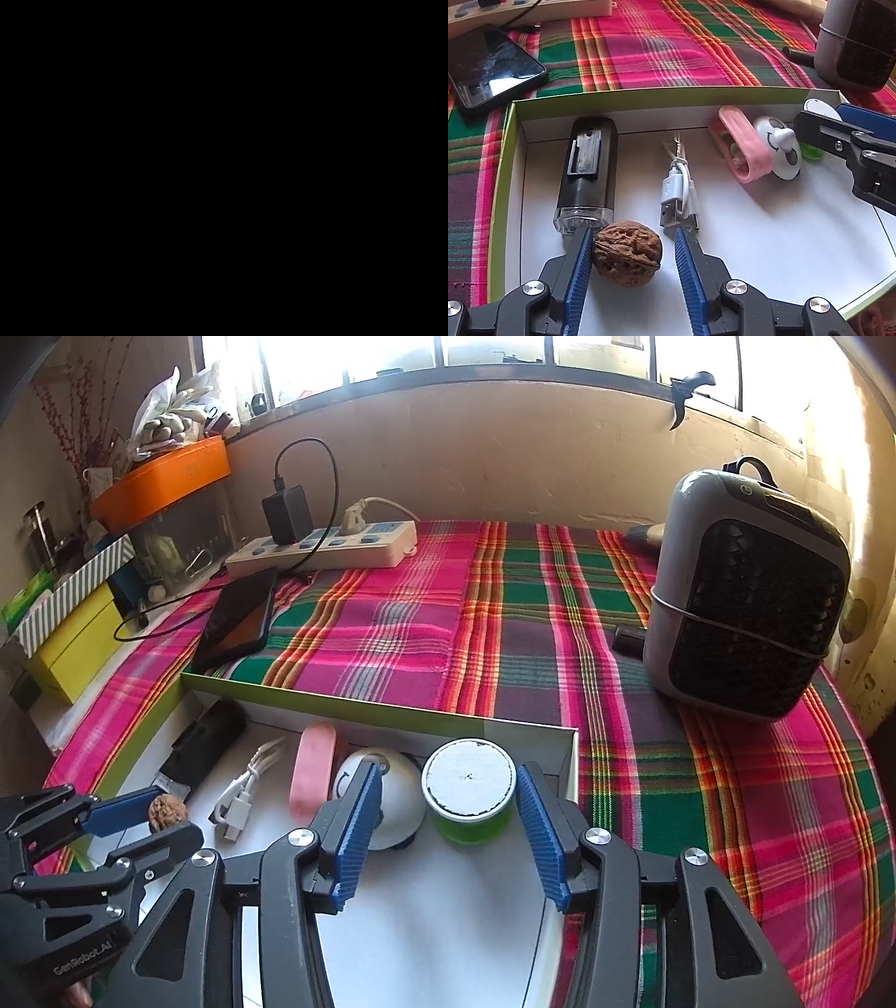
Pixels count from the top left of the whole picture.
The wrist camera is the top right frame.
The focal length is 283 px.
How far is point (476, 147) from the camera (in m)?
0.172
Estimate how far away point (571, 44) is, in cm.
25.6
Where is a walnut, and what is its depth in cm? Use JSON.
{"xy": [628, 254], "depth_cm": 10.9}
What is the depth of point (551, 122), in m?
0.165
